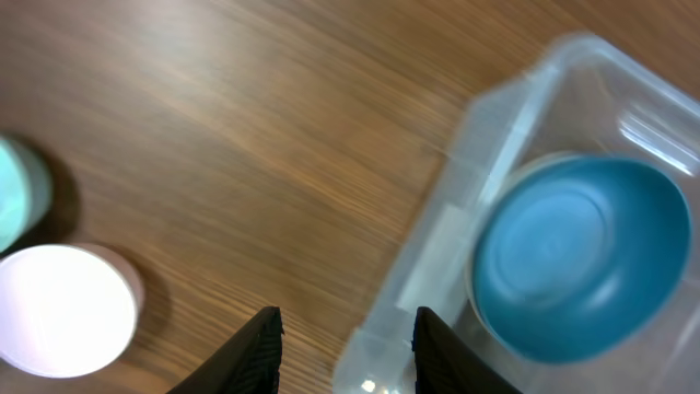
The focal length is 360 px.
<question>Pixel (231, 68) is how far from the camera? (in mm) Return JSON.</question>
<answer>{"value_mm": 326}</answer>
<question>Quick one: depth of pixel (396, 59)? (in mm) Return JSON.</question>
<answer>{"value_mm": 343}</answer>
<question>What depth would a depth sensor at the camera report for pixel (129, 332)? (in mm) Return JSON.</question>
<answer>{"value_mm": 305}</answer>
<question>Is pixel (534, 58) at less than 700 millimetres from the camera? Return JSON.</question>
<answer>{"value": true}</answer>
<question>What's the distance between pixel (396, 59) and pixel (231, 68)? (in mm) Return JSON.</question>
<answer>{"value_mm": 156}</answer>
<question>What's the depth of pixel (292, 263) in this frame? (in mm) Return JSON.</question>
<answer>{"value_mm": 362}</answer>
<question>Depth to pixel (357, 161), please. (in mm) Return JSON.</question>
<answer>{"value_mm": 354}</answer>
